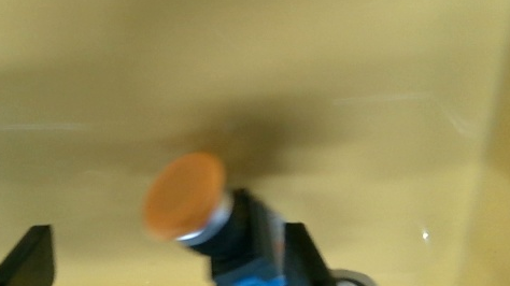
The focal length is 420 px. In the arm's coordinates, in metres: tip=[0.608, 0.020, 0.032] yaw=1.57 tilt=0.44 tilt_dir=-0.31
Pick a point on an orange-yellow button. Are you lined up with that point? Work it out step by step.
Orange-yellow button: pixel (187, 190)
Going straight down, the gripper lands at: (168, 233)
Gap right in the picture ≈ 0.006 m
Gap up in the picture ≈ 0.014 m
Picture right, in the arm's axes = (cos(yaw), sin(yaw)) = (cos(1.57), sin(1.57)) = (0.001, 1.000)
Picture up, in the arm's axes = (-sin(yaw), cos(yaw)) = (-1.000, 0.001)
Move = gap right × picture right + gap up × picture up = 0.006 × (0.001, 1.000) + 0.014 × (-1.000, 0.001) = (-0.014, 0.006) m
Target = tip + move = (0.608, 0.020) + (-0.014, 0.006) = (0.594, 0.026) m
Length of the move = √((-0.014)² + 0.006²) = 0.015 m
Lined up (within 0.02 m)? 0.015 < 0.02, so yes
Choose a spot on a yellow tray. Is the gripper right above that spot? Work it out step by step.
Yellow tray: pixel (302, 2)
Going straight down, the gripper lands at: (168, 233)
Gap right in the picture ≈ 0.045 m
Gap up in the picture ≈ 0.084 m
Picture right, in the arm's axes = (cos(yaw), sin(yaw)) = (cos(1.57), sin(1.57)) = (0.001, 1.000)
Picture up, in the arm's axes = (-sin(yaw), cos(yaw)) = (-1.000, 0.001)
Move = gap right × picture right + gap up × picture up = 0.045 × (0.001, 1.000) + 0.084 × (-1.000, 0.001) = (-0.084, 0.045) m
Target = tip + move = (0.608, 0.020) + (-0.084, 0.045) = (0.524, 0.065) m
Length of the move = √((-0.084)² + 0.045²) = 0.095 m
Lined up (within 0.02 m)? 0.095 ≥ 0.02, so no
